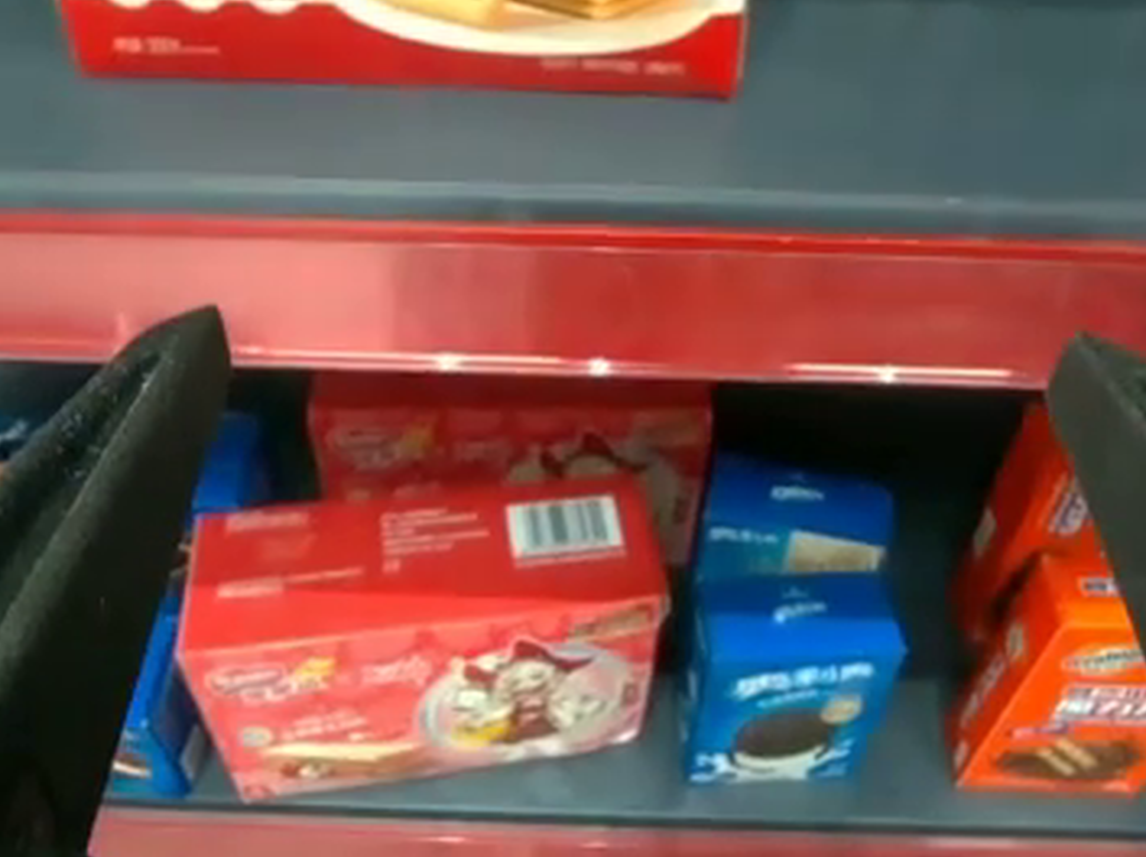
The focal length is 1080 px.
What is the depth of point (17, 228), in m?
0.283
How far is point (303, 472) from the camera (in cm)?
68.4
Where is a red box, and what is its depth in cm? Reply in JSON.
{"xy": [420, 628], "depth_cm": 49.3}
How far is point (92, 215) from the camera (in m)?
0.282
